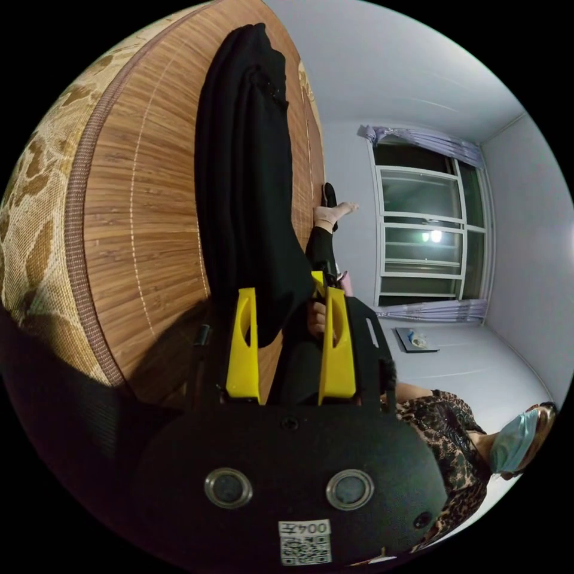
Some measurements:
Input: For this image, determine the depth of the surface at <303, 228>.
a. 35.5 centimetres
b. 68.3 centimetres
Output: b
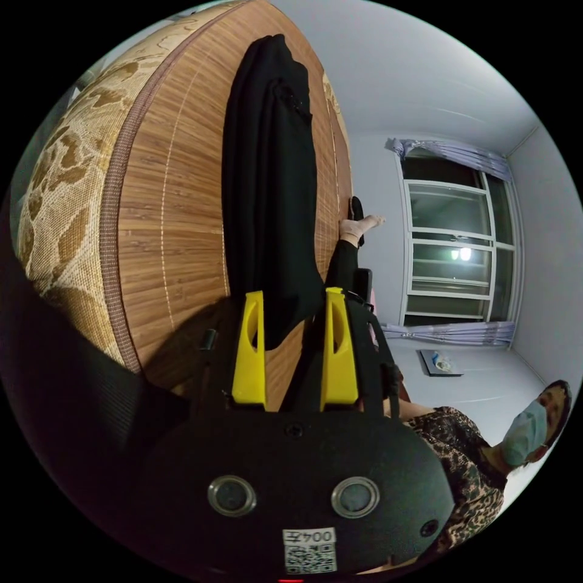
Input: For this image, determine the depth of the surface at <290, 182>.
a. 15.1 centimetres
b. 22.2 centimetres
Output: b
